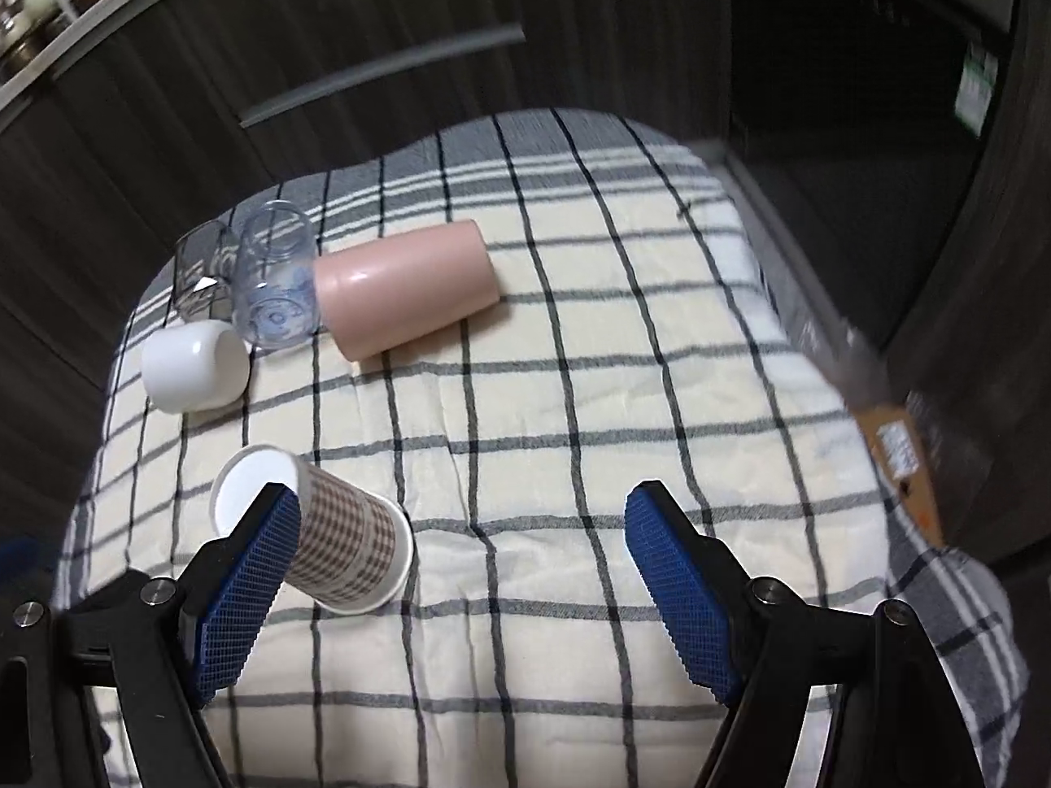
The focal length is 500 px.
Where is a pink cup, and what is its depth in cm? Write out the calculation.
Location: (389, 291)
Edge pixels: (320, 315), (489, 258)
Apparent size = sqrt((489 - 320)^2 + (315 - 258)^2) = 178 px
Real size ≈ 10.6 cm
Distance = focal length * real size / apparent size = 500 * 10.6 / 178 = 29.8 cm
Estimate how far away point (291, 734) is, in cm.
20.4
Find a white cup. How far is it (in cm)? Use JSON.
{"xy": [194, 364], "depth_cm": 30.9}
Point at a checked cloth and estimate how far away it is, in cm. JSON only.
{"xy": [516, 706], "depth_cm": 19.5}
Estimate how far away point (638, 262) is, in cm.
32.4
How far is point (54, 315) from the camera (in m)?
0.745
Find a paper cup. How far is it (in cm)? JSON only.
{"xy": [353, 559], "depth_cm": 21.4}
